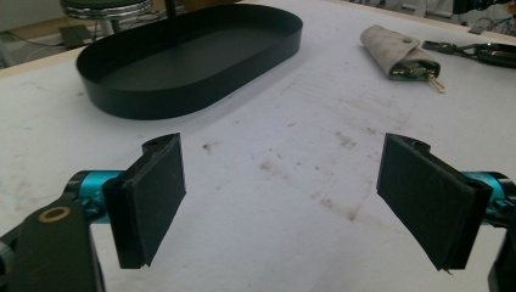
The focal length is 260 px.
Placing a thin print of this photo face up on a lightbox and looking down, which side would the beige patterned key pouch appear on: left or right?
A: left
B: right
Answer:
B
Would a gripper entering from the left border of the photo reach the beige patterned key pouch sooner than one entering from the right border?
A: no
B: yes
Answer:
A
